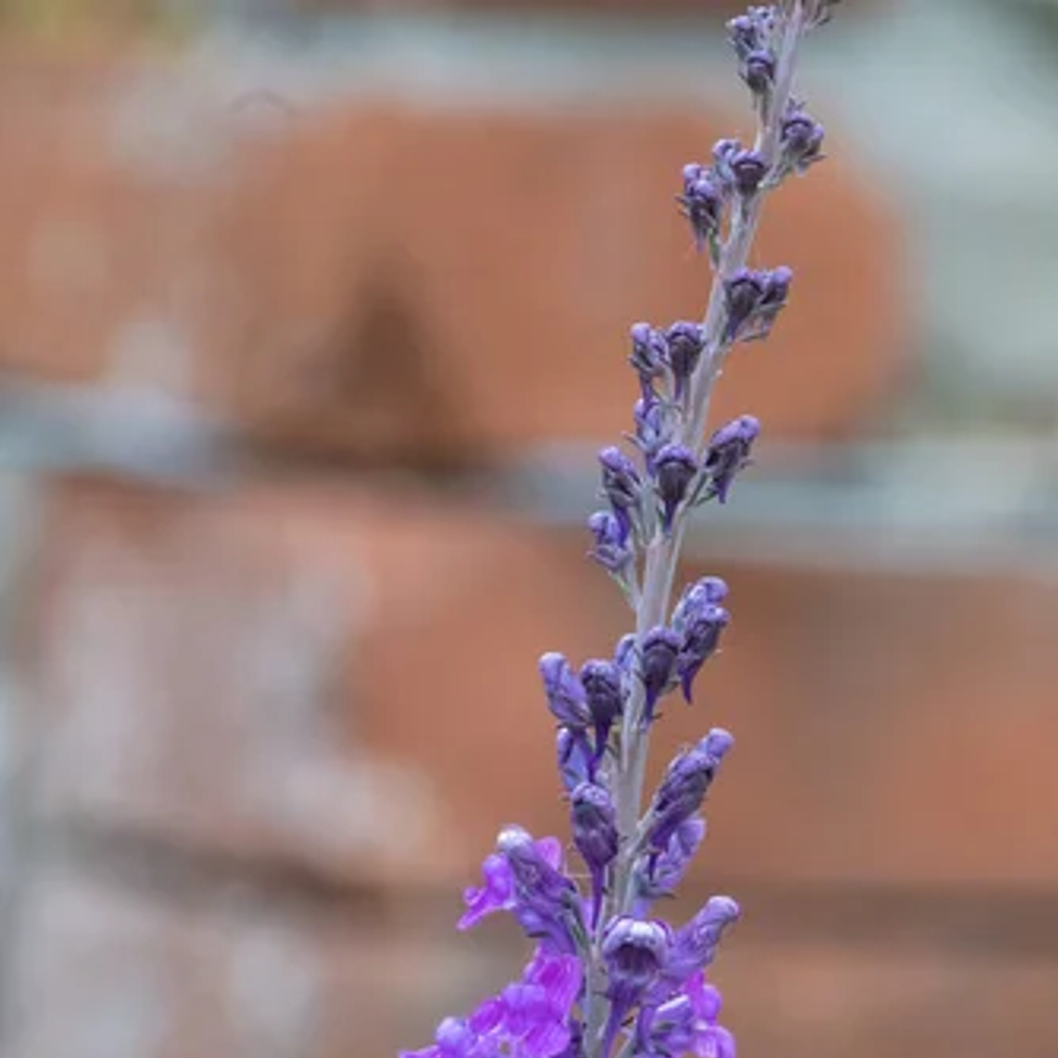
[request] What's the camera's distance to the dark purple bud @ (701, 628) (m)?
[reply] Approximately 0.351 m.
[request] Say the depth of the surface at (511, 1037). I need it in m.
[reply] Approximately 0.357 m.
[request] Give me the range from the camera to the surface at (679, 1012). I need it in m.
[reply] Approximately 0.371 m.
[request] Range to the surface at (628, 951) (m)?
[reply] Approximately 0.354 m.
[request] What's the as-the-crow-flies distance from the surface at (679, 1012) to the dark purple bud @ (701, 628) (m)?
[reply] Approximately 0.038 m.
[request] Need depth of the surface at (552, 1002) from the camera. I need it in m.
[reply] Approximately 0.359 m.
